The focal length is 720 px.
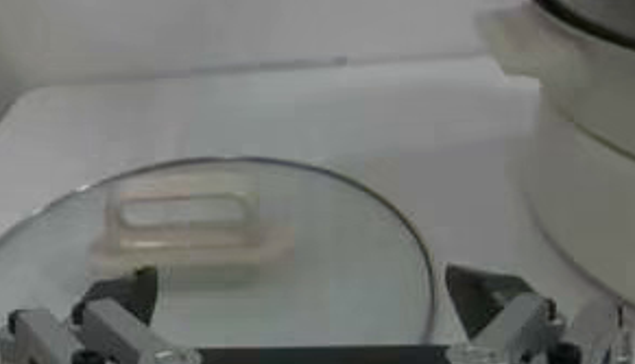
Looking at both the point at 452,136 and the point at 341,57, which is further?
the point at 341,57

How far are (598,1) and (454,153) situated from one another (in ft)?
0.74

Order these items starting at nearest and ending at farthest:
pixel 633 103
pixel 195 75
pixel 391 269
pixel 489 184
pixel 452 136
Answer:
pixel 633 103 → pixel 391 269 → pixel 489 184 → pixel 452 136 → pixel 195 75

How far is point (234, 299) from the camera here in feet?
1.38

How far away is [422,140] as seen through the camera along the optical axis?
0.58 meters

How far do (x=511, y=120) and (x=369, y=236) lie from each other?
20.4 centimetres

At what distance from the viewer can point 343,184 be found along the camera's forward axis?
527 millimetres

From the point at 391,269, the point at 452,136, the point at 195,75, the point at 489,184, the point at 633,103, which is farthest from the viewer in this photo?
the point at 195,75

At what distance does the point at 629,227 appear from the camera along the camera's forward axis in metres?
0.38

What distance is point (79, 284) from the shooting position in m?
0.44

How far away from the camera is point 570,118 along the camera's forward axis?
393 mm

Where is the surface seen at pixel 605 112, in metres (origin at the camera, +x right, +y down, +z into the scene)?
(0.141, -0.035, 0.365)

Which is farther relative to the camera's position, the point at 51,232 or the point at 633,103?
the point at 51,232

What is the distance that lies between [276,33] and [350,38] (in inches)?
2.92

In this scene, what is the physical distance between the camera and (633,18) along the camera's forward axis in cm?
33.3

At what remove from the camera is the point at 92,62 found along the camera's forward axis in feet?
2.32

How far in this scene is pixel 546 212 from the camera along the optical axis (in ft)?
1.45

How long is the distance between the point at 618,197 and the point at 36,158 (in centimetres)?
43.8

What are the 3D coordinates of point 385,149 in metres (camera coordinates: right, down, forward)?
(0.052, -0.027, 0.571)

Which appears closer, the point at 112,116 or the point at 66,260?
the point at 66,260

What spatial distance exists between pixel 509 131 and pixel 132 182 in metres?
0.32

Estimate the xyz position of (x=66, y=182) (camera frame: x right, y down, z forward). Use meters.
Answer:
(-0.195, 0.000, 0.546)

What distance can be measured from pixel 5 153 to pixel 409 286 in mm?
368
